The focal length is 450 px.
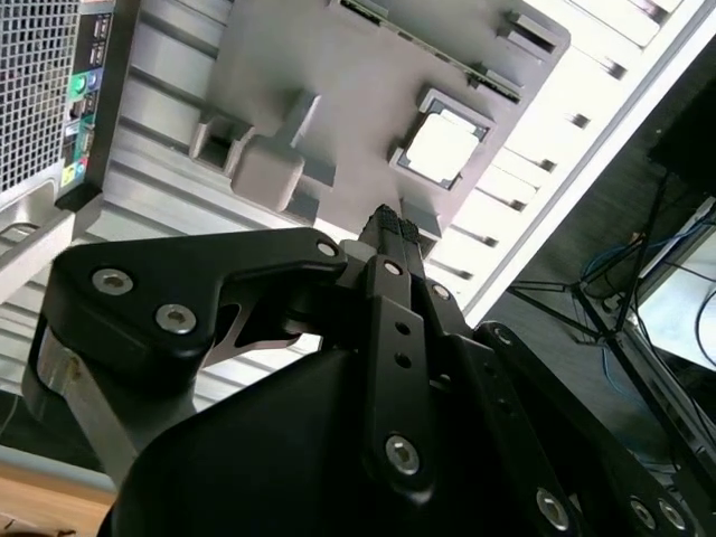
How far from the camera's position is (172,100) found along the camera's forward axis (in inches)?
13.23

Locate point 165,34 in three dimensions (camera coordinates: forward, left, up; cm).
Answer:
(31.2, 13.6, 16.5)

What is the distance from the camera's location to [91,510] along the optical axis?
84.2cm

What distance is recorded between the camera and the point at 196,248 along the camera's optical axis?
91 mm

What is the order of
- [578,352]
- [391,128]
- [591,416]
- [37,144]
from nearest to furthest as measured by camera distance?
[591,416]
[37,144]
[391,128]
[578,352]

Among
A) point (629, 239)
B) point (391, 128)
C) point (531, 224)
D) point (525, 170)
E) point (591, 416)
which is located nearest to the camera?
point (591, 416)

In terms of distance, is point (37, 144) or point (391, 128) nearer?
point (37, 144)

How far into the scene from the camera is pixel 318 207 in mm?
362

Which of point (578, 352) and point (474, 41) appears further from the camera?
point (578, 352)

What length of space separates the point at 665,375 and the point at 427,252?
3.454 ft

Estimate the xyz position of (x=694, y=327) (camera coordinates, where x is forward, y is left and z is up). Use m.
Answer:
(1.325, -1.021, -0.184)

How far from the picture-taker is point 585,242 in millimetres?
1341

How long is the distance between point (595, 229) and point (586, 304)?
0.863 feet

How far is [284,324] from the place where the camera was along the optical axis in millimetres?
109

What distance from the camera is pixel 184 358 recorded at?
0.069 m

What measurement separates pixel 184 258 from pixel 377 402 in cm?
4.6

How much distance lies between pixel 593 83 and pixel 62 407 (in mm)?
369

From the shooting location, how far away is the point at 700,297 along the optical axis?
4.143 ft

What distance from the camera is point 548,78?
1.053ft

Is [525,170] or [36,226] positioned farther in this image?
[525,170]

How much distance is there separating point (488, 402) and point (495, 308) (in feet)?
4.768

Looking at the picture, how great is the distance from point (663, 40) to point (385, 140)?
20.5cm

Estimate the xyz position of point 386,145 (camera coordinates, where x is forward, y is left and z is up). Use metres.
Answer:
(0.345, -0.024, 0.093)
